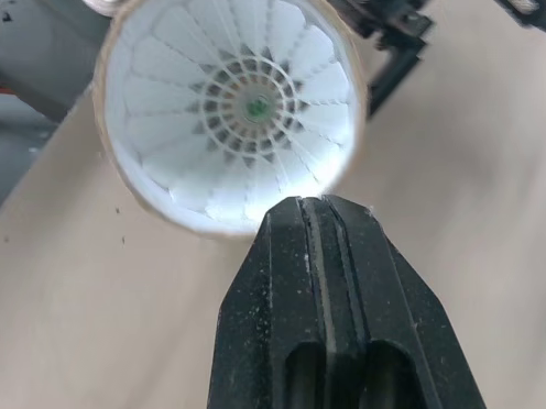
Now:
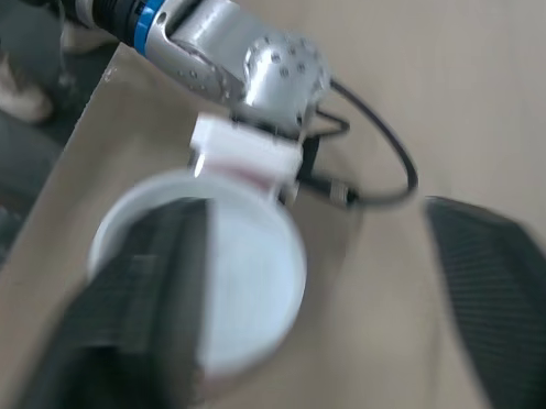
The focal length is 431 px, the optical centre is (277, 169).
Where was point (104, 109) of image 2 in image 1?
hidden
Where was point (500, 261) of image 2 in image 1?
on the gripper
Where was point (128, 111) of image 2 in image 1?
hidden
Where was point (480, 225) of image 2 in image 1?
on the gripper
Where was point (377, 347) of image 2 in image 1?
out of view
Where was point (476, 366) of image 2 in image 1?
on the gripper
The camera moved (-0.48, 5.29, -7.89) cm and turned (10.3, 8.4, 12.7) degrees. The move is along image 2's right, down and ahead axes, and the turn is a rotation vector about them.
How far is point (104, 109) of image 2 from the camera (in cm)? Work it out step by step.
In image 1: hidden, so can't triangulate
Depth ≈ 31.8 cm
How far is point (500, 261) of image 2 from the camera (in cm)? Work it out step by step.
In image 1: it moves with the camera, so can't triangulate
Depth ≈ 7.2 cm
